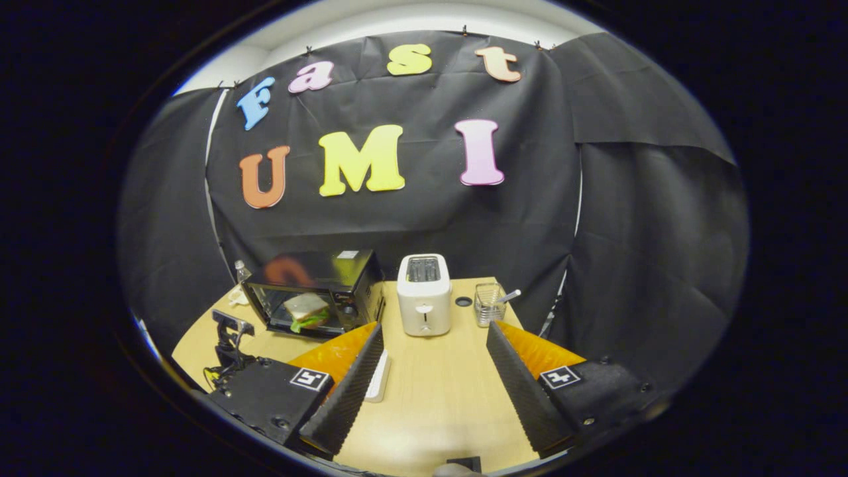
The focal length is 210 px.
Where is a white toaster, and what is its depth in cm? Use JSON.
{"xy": [422, 273], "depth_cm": 50.3}
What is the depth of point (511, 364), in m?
0.09
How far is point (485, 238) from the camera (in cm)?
80.5
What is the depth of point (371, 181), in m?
0.76
